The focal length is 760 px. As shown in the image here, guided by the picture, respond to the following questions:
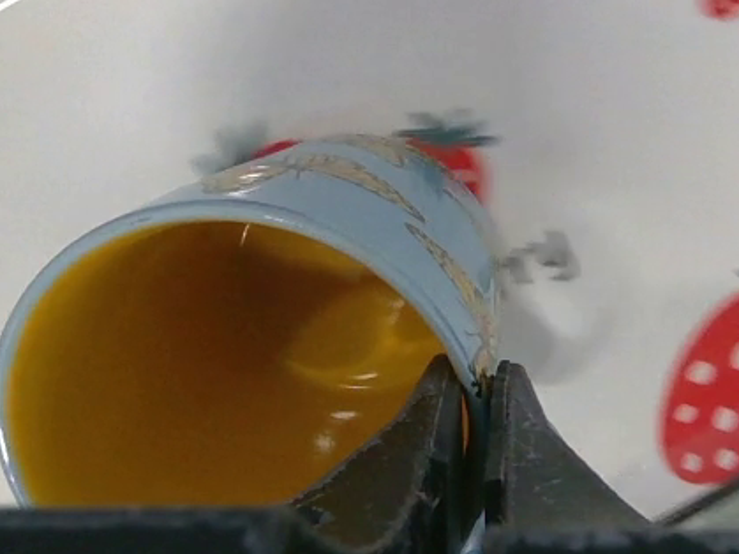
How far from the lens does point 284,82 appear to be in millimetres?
238

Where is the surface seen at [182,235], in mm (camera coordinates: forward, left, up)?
(178, 40, 9)

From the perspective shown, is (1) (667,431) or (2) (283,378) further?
(1) (667,431)

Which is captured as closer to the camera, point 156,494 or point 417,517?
point 417,517

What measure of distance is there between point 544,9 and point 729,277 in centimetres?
10.7

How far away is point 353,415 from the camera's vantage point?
0.191 m

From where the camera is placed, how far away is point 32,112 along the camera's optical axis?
0.244m

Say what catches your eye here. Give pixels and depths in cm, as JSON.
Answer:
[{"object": "tilted blue cup", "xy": [247, 359], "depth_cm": 19.2}]

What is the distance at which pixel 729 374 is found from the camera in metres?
0.247

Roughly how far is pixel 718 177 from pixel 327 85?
128 mm

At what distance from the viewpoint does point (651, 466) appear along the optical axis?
0.256m

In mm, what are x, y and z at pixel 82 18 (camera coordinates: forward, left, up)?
(236, 80, 74)

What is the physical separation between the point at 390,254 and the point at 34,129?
0.515 feet

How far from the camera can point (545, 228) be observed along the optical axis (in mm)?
242

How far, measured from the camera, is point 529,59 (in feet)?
0.757

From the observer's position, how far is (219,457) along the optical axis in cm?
17.3

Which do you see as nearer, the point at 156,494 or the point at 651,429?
the point at 156,494

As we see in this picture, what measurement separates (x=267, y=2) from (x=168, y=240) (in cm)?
9.5
